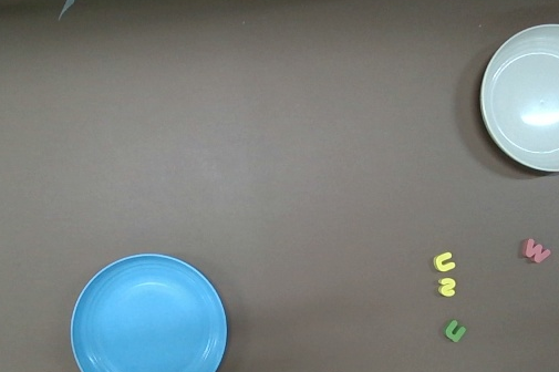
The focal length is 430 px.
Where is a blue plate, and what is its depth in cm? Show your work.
Location: (148, 320)
Opposite edges: (71, 332), (226, 332)
Apparent size = 226 - 71 = 155 px
Physical size ≈ 19.8 cm
Distance = focal length · physical size / apparent size = 430 · 19.8 / 155 = 54.9 cm
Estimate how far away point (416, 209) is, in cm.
58.0
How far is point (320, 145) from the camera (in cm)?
57.7
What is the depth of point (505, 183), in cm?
58.5
